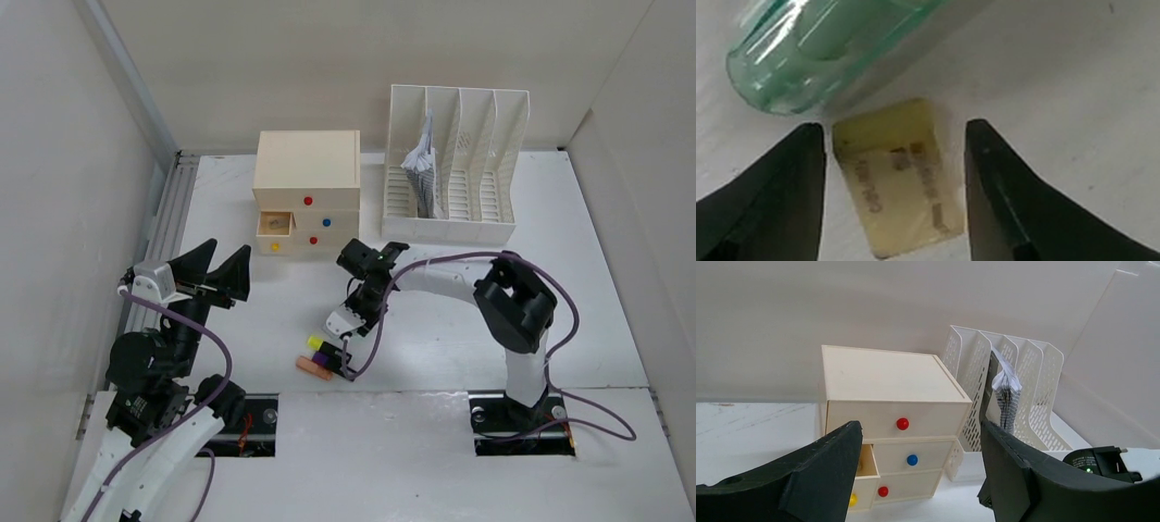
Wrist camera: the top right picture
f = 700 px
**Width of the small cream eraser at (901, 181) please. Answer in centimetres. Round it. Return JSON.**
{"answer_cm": 2}

